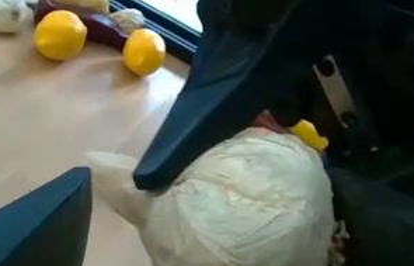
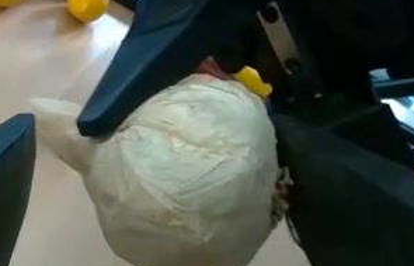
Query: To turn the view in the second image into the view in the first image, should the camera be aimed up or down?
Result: up
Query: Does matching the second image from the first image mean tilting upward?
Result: no
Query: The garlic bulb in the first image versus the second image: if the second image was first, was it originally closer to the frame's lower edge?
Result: no
